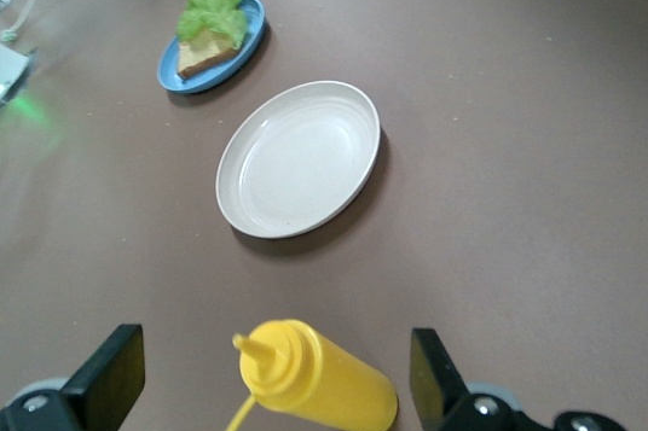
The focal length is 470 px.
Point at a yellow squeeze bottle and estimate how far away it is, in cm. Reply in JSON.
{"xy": [298, 372], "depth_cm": 23.4}
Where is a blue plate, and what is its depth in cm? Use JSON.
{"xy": [210, 76], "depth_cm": 69.9}
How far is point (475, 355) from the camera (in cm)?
33.5
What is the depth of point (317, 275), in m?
0.43
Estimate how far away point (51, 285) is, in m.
0.61
